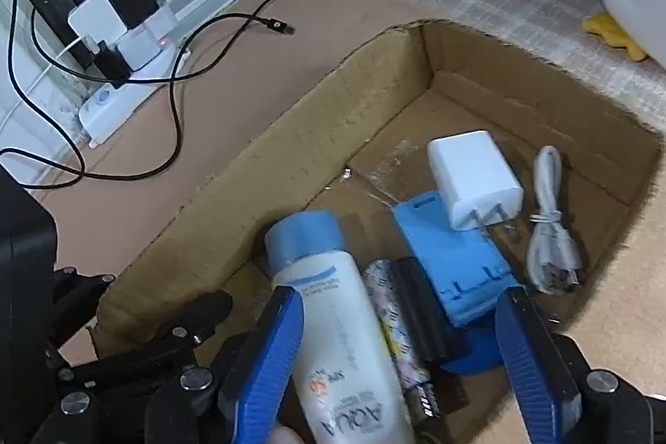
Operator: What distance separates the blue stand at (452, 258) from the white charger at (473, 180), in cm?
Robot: about 3.9 centimetres
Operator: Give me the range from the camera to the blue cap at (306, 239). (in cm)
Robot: about 21.6 centimetres
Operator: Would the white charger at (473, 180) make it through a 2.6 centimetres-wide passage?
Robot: no
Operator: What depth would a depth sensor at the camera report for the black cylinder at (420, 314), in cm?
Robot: about 18.9 centimetres
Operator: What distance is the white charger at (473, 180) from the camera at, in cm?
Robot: about 20.6 centimetres
